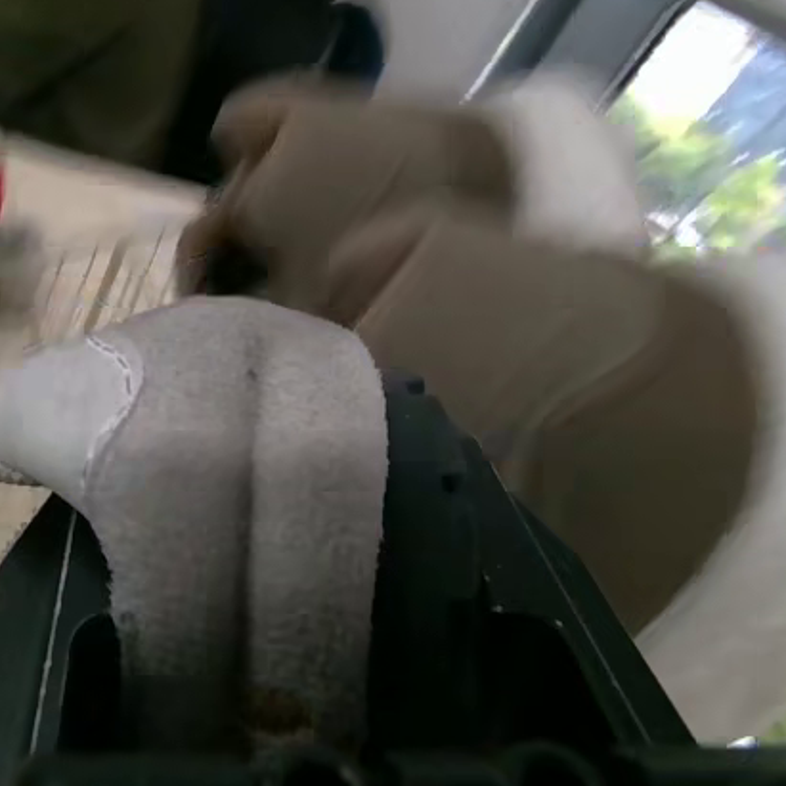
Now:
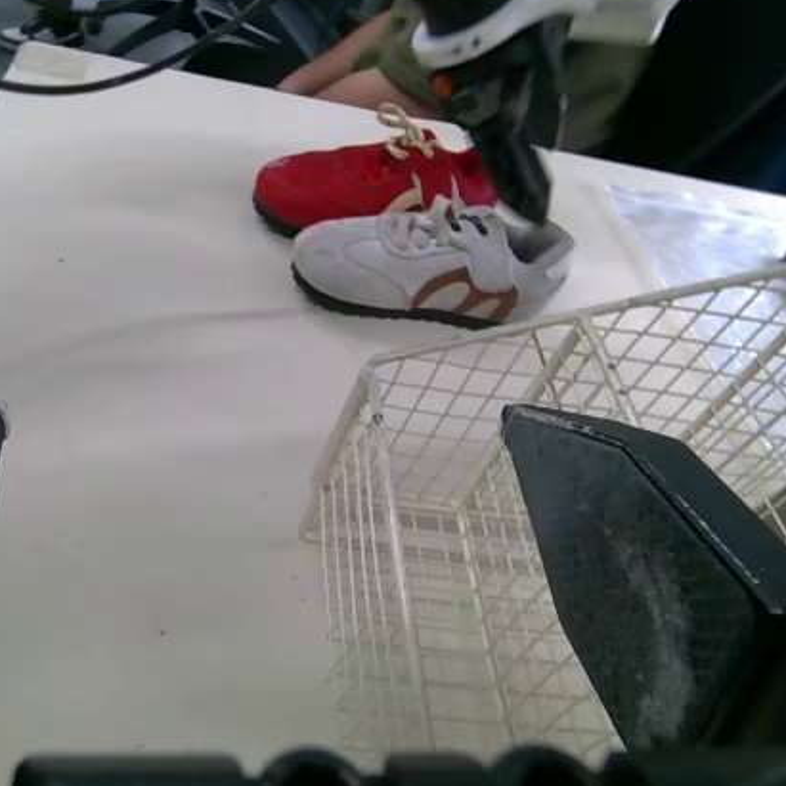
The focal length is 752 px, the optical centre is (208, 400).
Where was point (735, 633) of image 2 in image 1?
on the gripper
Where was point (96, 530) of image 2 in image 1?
out of view
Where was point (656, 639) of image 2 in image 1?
on the gripper
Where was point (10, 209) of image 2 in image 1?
out of view
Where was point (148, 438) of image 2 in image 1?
out of view
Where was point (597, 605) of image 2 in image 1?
on the gripper
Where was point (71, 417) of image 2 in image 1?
out of view
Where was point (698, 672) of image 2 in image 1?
on the gripper
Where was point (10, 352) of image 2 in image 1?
out of view
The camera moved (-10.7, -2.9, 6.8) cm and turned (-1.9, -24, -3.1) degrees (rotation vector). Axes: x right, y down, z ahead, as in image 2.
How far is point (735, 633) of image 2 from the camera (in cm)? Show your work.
Same point in image 1: it moves with the camera, so can't triangulate
Depth: about 6.0 cm
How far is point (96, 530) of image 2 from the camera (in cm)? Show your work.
Same point in image 1: out of view, so can't triangulate
Depth: about 31.3 cm
